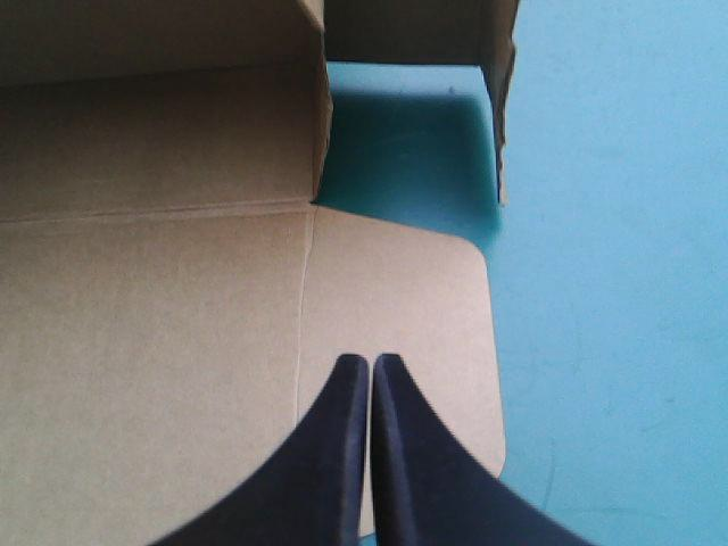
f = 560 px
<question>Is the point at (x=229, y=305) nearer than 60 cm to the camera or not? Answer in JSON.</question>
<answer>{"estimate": true}</answer>
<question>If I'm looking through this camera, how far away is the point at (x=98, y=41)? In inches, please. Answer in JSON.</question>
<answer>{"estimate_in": 13.4}</answer>
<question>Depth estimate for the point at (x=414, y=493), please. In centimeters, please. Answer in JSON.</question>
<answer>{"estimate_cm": 7.1}</answer>
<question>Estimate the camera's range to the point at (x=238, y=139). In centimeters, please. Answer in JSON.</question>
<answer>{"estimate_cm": 35.3}</answer>
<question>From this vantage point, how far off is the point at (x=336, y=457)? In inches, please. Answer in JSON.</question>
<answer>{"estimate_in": 3.1}</answer>
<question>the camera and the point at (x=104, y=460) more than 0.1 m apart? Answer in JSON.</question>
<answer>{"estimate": true}</answer>
